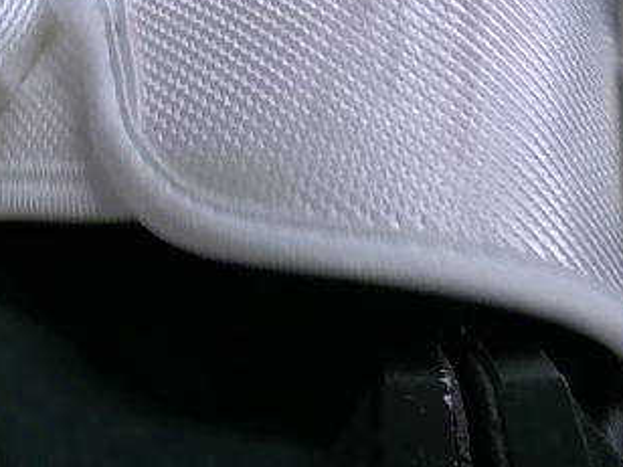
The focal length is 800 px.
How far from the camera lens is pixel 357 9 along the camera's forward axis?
0.327ft

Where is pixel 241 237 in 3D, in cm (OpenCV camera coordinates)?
(-0.7, 0.1, 8.8)

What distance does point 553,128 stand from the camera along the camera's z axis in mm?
92

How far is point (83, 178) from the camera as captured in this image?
102mm

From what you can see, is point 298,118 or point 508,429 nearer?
point 508,429

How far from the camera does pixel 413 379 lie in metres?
0.074

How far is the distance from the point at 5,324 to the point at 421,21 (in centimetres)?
6.7

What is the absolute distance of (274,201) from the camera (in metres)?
0.088

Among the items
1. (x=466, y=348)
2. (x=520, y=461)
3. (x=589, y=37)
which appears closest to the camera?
(x=520, y=461)

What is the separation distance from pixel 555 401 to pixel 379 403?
0.052 feet

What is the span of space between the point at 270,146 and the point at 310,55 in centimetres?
1.4

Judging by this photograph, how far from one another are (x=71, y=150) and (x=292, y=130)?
3.1 centimetres

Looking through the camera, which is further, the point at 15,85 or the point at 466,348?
the point at 15,85

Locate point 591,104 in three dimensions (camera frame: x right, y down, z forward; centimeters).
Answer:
(3.5, -1.6, 9.8)

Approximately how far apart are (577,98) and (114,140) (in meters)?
0.056

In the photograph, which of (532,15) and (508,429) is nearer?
(508,429)

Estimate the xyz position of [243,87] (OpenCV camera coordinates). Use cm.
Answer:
(-0.8, -1.7, 9.7)

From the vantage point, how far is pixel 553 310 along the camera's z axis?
0.080 meters

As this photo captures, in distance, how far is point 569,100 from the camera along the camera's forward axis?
0.096 meters

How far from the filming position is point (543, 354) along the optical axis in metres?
0.080

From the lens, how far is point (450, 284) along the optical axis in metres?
0.079

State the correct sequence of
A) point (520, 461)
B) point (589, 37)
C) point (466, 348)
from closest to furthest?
1. point (520, 461)
2. point (466, 348)
3. point (589, 37)

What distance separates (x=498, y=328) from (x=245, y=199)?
31 millimetres
